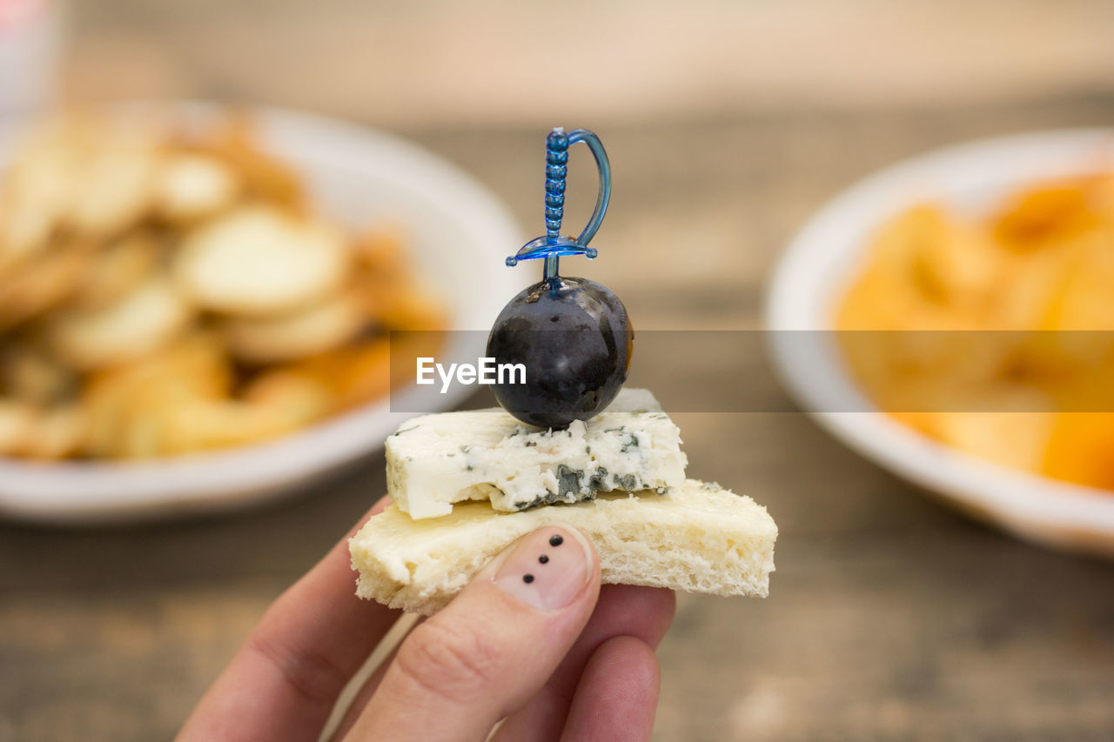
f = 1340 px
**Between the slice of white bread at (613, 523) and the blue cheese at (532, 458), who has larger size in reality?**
The slice of white bread.

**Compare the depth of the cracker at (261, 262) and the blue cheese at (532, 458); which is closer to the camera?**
The blue cheese.

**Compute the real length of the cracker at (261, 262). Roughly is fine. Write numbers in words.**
Forty-eight millimetres.

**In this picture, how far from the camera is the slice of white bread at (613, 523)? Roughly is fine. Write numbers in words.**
Two hundred seven millimetres.

